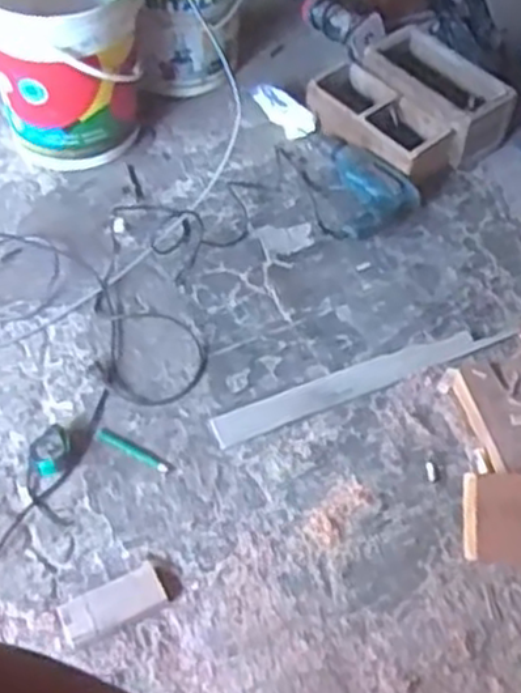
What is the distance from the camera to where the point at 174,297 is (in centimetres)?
172.2

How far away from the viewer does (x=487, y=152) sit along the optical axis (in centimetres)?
196.3

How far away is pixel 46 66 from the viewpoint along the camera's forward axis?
1.677m

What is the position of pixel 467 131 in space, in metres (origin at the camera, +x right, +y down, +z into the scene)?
(0.418, -0.434, 1.899)

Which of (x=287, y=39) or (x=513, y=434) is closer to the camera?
(x=513, y=434)

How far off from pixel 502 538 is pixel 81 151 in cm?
106.7

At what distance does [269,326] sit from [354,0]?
1034 mm

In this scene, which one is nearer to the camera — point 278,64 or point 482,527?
point 482,527

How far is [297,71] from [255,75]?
0.099 metres

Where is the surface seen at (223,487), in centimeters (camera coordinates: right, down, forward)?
(-5.9, 21.9, 150.1)

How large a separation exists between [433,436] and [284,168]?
679 millimetres

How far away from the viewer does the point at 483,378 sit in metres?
1.583

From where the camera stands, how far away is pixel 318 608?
1.387 meters

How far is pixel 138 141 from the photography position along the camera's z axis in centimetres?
196.2

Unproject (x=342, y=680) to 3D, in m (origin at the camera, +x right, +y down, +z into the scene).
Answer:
(0.111, 0.455, 1.332)

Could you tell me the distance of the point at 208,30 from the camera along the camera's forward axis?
191.2 cm

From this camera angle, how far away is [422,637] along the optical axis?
1.358 metres

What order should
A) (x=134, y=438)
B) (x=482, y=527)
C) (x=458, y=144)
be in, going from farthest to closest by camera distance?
(x=458, y=144)
(x=134, y=438)
(x=482, y=527)

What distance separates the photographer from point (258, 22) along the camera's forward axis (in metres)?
2.338

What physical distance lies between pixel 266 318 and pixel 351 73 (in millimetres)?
627

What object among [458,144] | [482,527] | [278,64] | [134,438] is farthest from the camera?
[278,64]

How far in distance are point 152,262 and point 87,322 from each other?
0.580 ft
